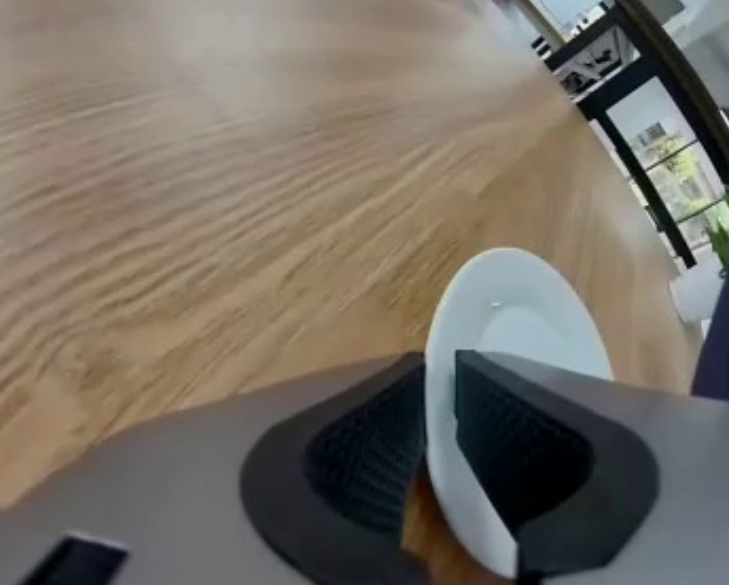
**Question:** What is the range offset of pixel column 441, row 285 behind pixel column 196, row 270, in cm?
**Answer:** 4.5 cm farther.

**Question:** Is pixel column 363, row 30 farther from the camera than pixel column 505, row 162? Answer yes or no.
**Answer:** No

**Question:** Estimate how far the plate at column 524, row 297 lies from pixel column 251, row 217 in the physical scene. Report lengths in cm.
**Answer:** About 13.2 cm apart.

